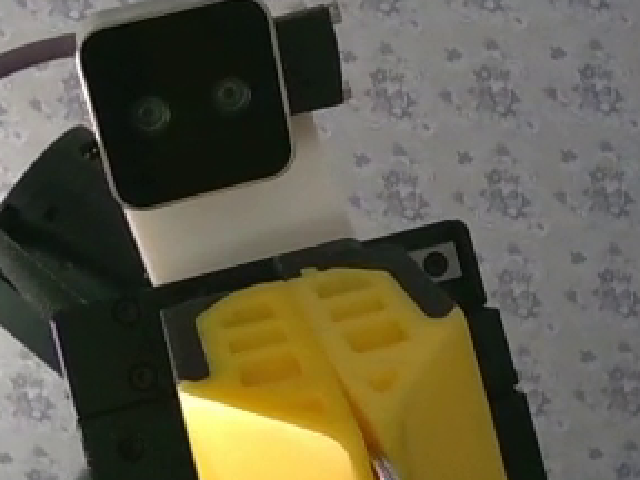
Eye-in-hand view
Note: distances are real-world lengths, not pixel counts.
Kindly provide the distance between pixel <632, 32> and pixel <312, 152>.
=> Around 24.3 in.
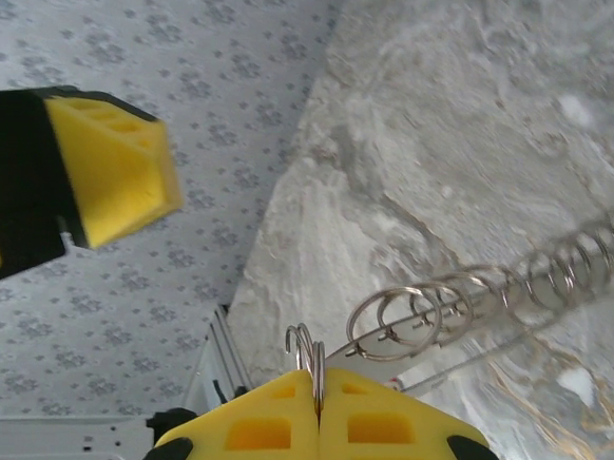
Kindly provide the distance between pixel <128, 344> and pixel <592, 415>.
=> Around 28.9 in.
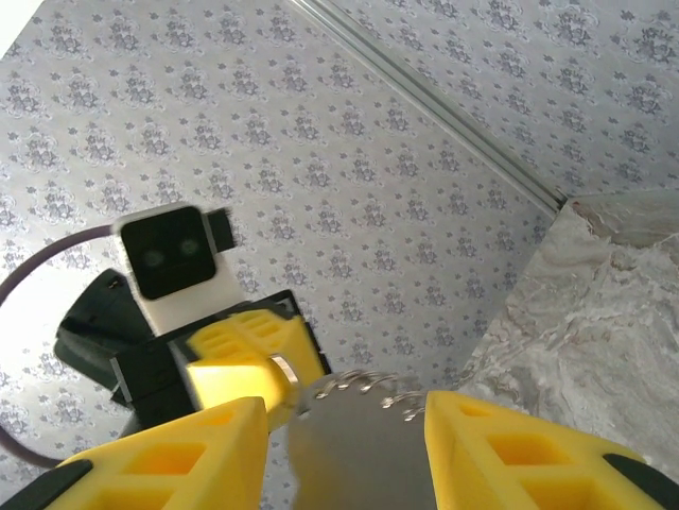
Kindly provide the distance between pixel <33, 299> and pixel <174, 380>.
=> Around 25.1 in.
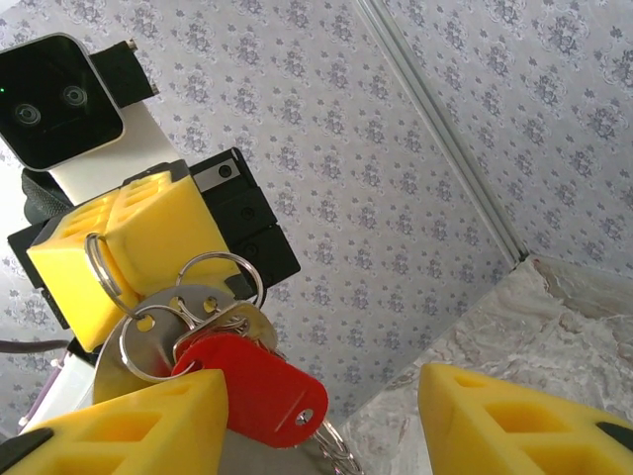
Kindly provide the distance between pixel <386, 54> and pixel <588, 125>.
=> Around 15.3 in.
